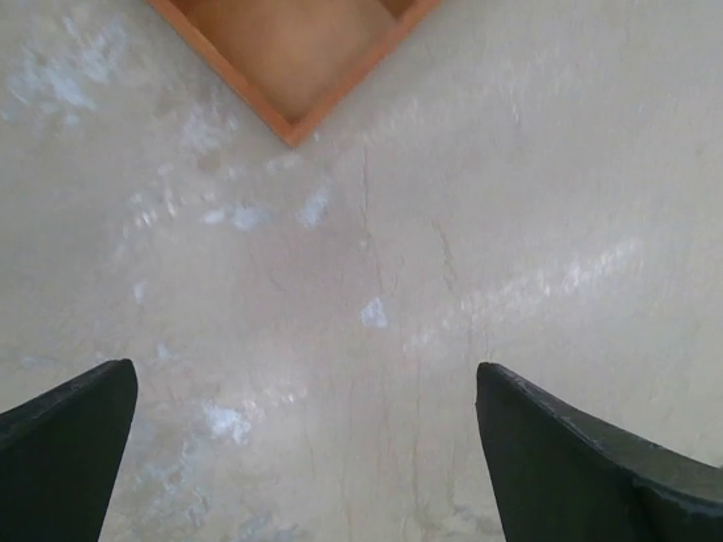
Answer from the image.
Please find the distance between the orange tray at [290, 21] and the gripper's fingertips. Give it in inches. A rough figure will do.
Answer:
9
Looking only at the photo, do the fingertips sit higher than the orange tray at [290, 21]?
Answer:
no
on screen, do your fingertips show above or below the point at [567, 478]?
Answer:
above
